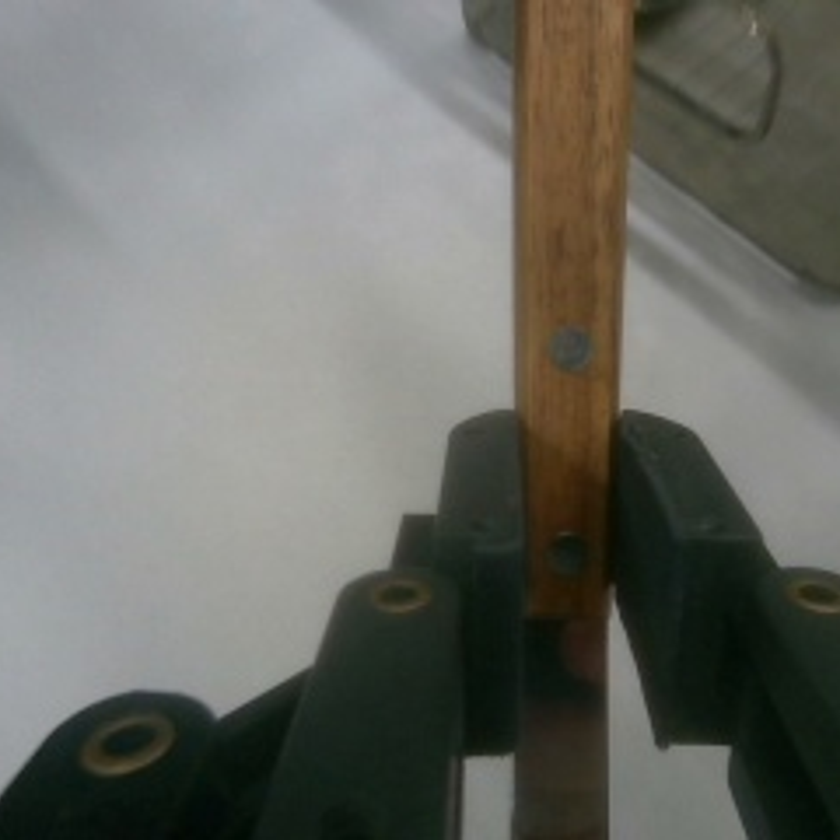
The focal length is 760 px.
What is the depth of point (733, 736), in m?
0.073
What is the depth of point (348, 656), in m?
0.060
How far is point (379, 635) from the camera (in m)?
0.063
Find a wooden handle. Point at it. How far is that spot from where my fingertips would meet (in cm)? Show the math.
Where the fingertips would meet: at (559, 464), depth ≈ 11.2 cm
Wooden handle: at (568, 477), depth ≈ 8.7 cm
Forward = object depth − fingertip depth = 8.7 − 11.2 = -2.5 cm
Right of the fingertips ≈ -0.1 cm
Down from the fingertips ≈ 0.0 cm
Straight-line distance = √(forward² + right² + down²) = √((-2.5)² + (-0.1)² + 0.0²) = 2.5 cm
